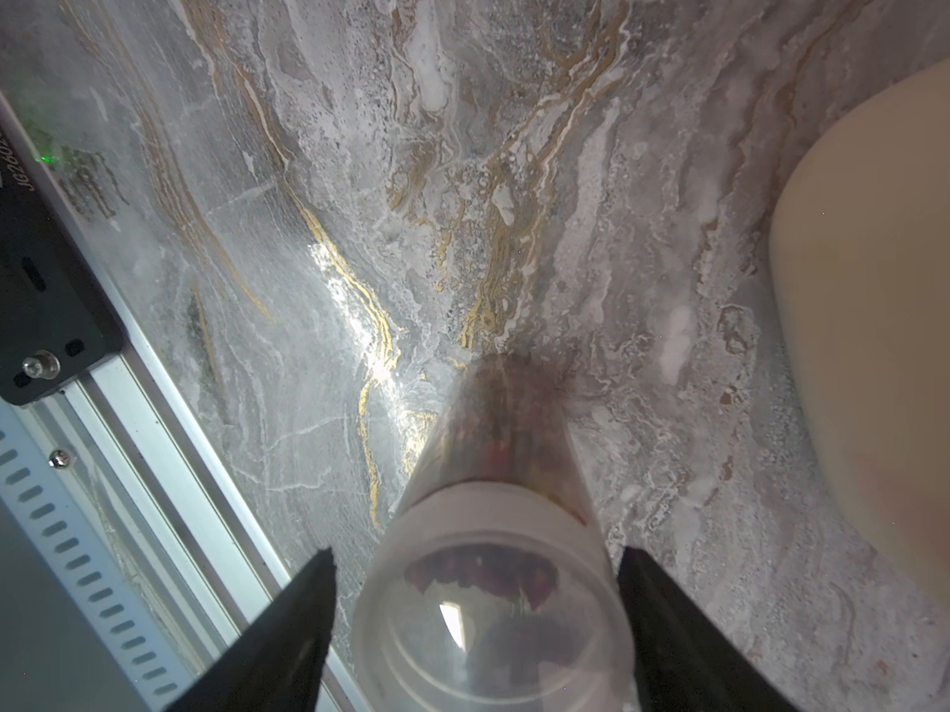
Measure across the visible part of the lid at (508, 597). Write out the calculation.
True span ≈ 4.8 cm
Edge pixels: (360, 597), (618, 597)
Apparent span = 618 - 360 = 258 px
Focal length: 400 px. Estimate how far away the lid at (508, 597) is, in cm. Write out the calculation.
Depth = focal length * true span / apparent span = 400 * 4.8 / 258 = 7.4 cm
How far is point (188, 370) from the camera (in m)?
0.20
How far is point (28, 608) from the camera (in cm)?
24.0
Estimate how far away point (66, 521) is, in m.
0.23
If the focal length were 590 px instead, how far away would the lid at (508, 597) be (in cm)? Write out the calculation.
Depth = focal length * true span / apparent span = 590 * 4.8 / 258 = 11.0 cm
